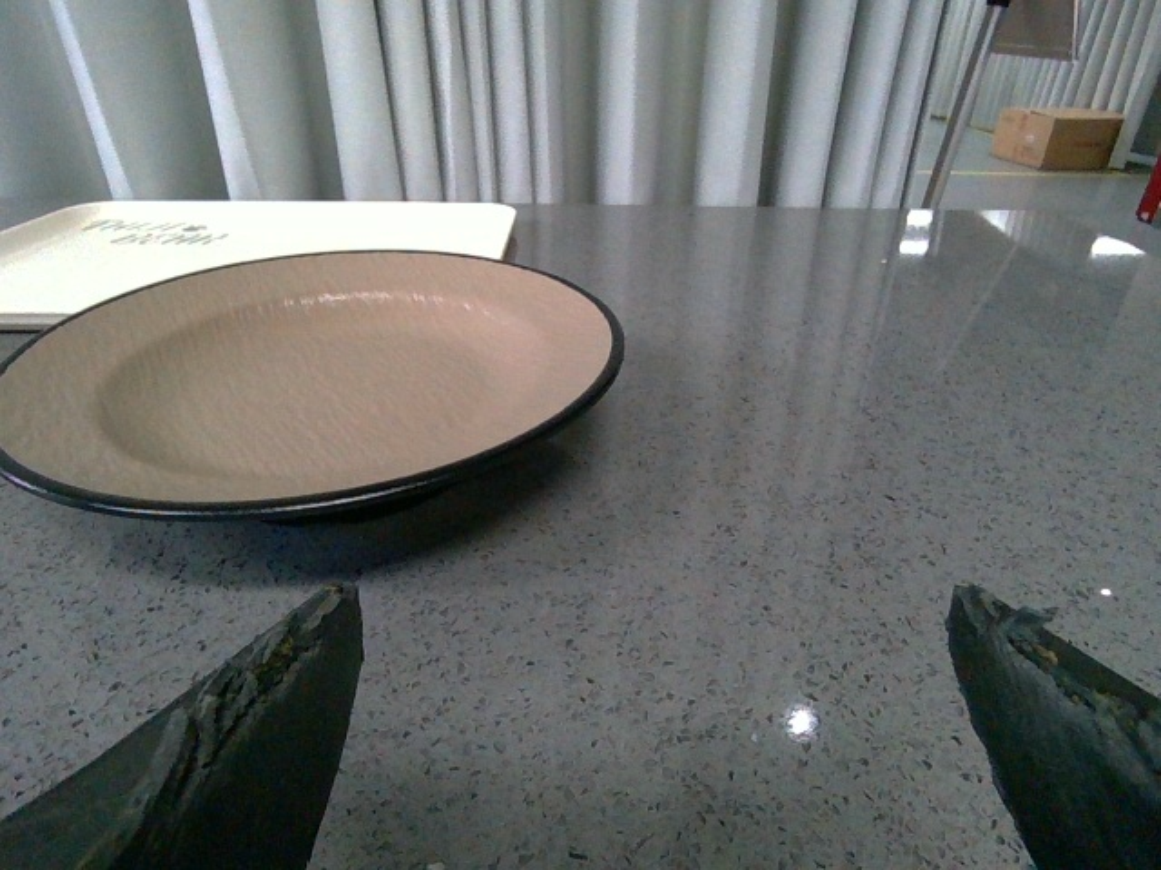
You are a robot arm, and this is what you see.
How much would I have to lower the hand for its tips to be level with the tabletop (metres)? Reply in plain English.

The tips are 0.082 m up.

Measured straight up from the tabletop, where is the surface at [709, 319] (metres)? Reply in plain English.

Its height is 0.000 m.

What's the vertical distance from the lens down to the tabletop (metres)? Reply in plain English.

The camera is at 0.152 m.

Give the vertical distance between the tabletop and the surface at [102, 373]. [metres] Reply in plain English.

Its height is 0.036 m.

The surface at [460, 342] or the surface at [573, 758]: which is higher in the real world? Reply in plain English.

It's the surface at [460, 342].

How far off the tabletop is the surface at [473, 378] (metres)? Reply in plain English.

Its height is 0.020 m.

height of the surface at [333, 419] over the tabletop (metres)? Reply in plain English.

Its height is 0.016 m.

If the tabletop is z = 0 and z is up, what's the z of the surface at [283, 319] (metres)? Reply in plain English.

It's 0.029 m up.

